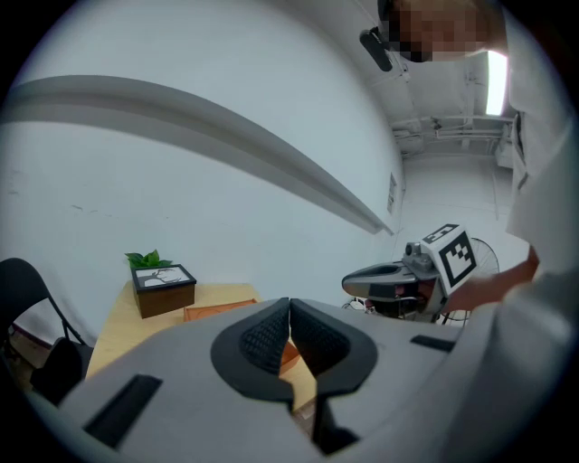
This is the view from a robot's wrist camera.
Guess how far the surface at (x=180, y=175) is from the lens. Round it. around 0.47 metres
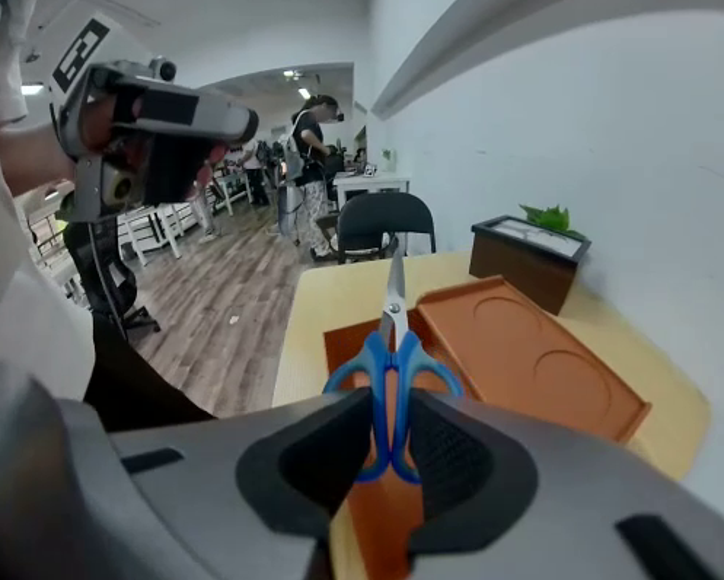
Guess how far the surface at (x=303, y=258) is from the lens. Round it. around 2.37 metres
